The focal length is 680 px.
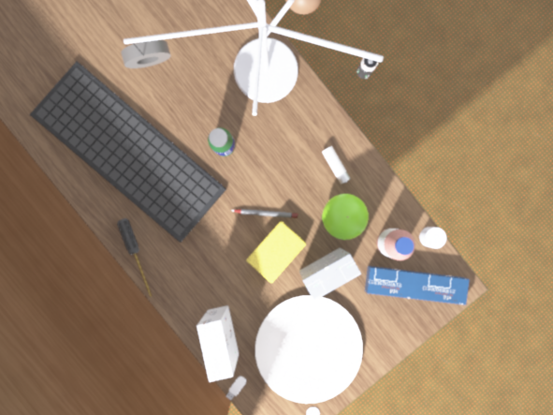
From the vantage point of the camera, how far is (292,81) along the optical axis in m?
1.251

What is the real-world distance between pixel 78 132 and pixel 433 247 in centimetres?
67.7

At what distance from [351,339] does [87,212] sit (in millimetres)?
540

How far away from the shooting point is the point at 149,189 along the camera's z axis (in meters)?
1.247

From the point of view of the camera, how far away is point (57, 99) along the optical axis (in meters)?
1.248

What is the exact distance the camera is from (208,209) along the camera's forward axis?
1.251 metres

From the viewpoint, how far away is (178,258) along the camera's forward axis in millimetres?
1264

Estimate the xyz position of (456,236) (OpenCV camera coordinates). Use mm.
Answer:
(590, 95, 2196)

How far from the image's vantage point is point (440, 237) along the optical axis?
3.972ft

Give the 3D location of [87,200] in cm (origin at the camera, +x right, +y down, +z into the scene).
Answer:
(-34.7, -1.2, 126.4)

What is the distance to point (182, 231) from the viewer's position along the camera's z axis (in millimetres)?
1250

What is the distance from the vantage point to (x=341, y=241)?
1.264m

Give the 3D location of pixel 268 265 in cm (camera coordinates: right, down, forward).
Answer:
(-1.5, 10.5, 122.3)

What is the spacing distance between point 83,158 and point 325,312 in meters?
0.523

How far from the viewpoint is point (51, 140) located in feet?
4.150

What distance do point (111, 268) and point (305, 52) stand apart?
0.913 m

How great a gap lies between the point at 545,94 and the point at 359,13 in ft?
2.193

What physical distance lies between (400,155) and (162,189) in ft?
3.737
